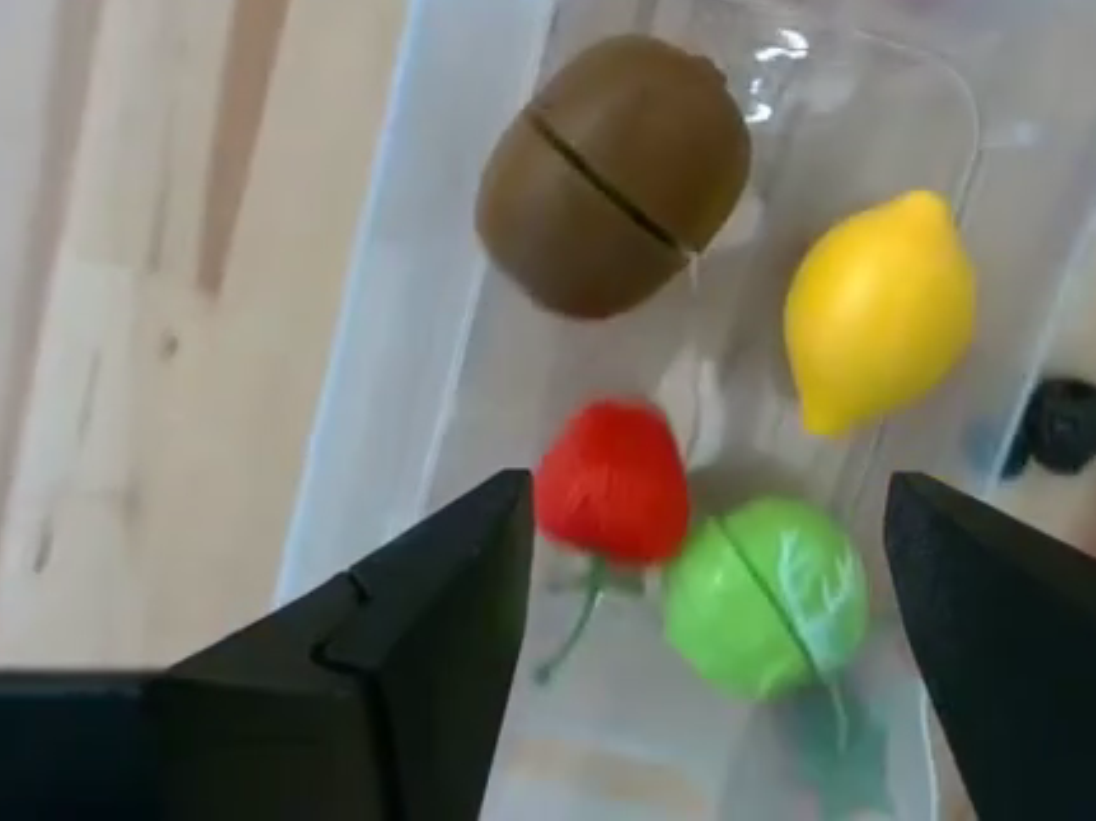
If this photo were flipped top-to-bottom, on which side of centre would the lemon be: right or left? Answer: Right
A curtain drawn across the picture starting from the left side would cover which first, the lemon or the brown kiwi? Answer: The brown kiwi
